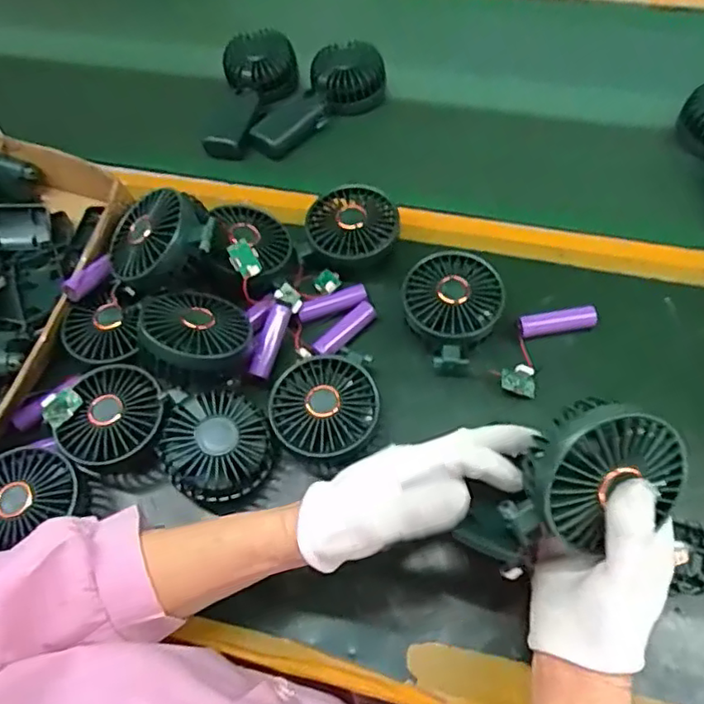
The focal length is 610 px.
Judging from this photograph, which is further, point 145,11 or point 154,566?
point 145,11

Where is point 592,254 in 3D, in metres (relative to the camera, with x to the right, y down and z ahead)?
(0.227, -0.092, 0.568)

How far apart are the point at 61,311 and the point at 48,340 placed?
0.03 metres

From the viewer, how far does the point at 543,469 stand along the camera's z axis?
0.33 meters

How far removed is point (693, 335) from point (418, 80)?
445 mm

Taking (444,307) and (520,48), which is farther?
(520,48)

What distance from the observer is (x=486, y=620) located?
0.43m

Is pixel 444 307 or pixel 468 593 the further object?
pixel 444 307

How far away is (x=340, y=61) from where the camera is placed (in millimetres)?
683

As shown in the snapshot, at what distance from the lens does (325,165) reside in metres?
0.70

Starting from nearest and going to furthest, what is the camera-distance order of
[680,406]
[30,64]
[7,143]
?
[680,406], [7,143], [30,64]

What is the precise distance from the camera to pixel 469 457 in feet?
1.18

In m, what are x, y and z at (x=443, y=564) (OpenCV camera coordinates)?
(0.069, 0.161, 0.455)

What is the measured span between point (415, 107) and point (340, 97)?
8.6cm

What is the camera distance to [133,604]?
377 mm

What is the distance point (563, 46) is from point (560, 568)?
734 mm

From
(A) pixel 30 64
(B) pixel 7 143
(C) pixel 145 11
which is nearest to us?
(B) pixel 7 143

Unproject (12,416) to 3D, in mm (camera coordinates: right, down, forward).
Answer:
(-282, 54, 509)

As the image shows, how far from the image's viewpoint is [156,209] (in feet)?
1.66

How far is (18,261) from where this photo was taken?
0.60 meters

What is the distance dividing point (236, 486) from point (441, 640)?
0.19 meters

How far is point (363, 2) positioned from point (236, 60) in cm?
24.4

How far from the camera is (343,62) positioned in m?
0.68
